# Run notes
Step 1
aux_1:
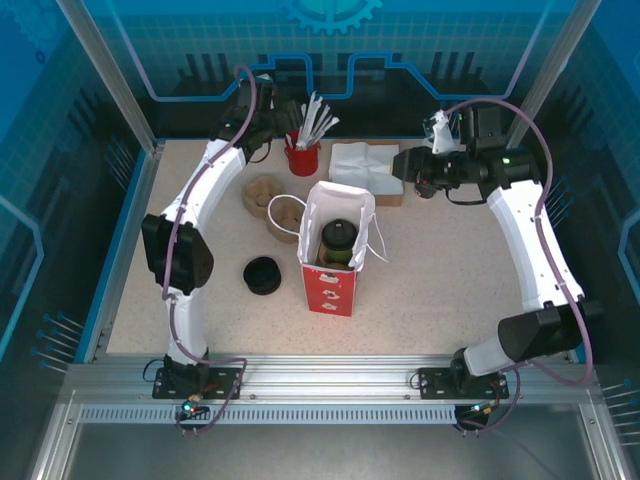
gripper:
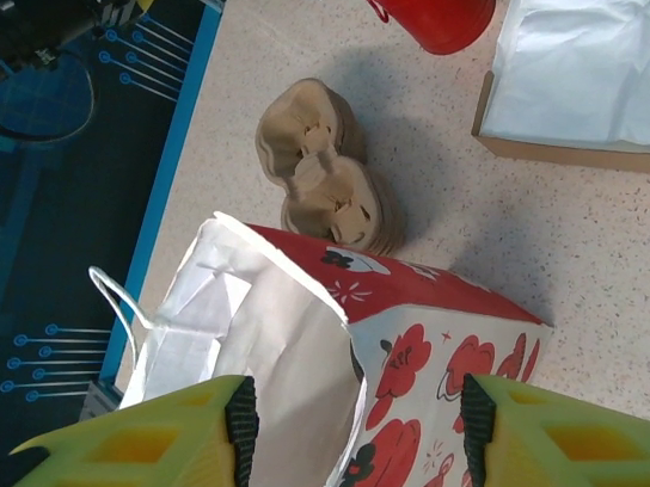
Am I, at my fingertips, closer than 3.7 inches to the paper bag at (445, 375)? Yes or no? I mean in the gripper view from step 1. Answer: No.
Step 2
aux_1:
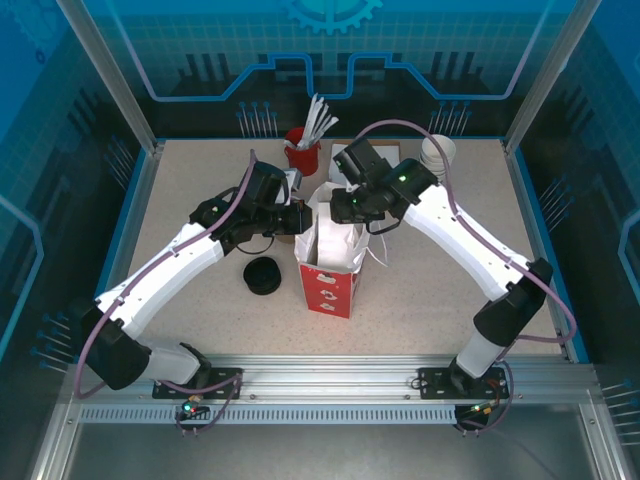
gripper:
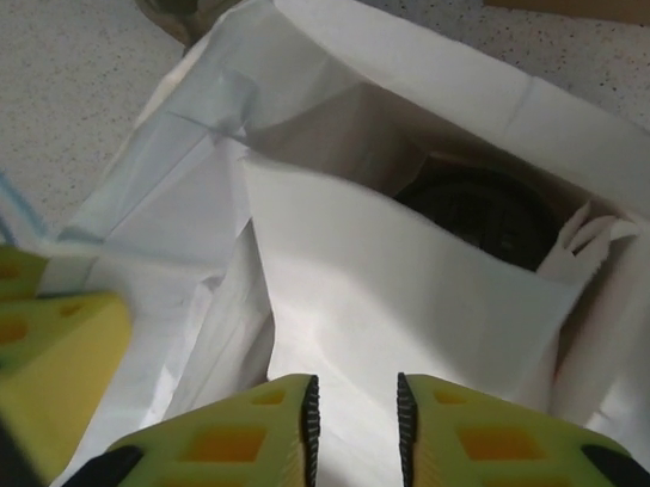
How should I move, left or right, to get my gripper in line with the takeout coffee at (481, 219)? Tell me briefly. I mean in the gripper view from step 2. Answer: Right, no doubt.
